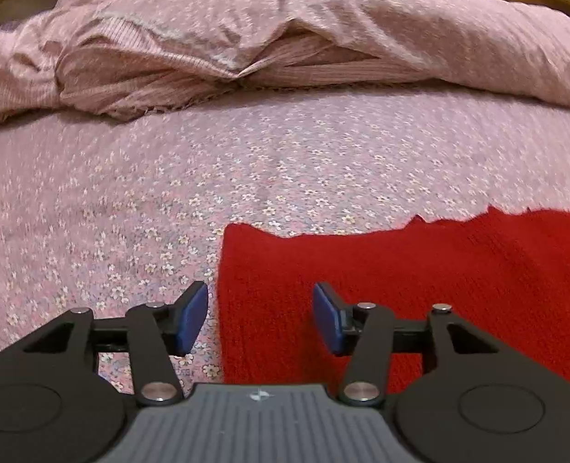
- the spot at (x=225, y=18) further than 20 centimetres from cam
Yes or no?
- yes
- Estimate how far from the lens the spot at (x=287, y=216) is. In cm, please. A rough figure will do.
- Roughly 30 centimetres from the viewpoint.
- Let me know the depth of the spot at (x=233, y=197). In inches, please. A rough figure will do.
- Maybe 13 inches.
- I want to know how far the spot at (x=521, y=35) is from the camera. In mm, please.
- Approximately 436 millimetres.
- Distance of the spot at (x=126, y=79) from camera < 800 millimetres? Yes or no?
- yes
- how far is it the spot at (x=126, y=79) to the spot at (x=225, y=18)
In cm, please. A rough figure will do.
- Somewhere around 18 centimetres.
